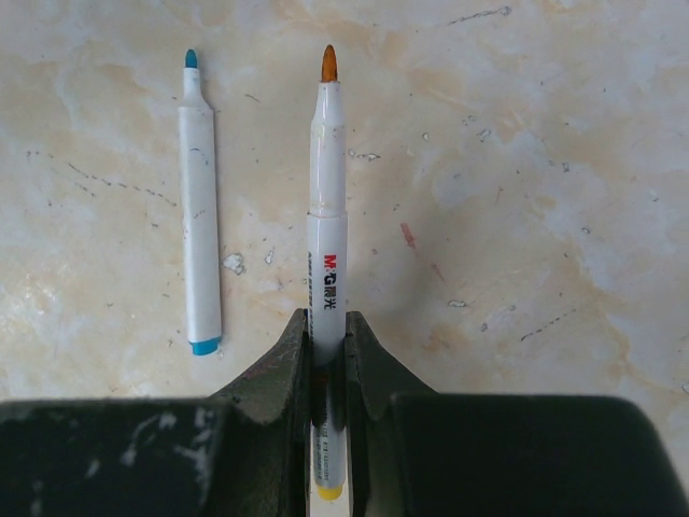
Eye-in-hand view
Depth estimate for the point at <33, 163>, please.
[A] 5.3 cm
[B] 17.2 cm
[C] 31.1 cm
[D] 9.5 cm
[B]
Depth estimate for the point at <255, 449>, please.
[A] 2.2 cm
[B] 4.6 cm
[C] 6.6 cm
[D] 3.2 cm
[B]
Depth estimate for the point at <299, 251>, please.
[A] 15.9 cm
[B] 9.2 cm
[A]
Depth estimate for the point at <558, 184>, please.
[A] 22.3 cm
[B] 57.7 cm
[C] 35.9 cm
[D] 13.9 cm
[D]
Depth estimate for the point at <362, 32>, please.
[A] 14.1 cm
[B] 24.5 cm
[A]
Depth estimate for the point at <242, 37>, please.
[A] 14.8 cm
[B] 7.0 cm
[A]
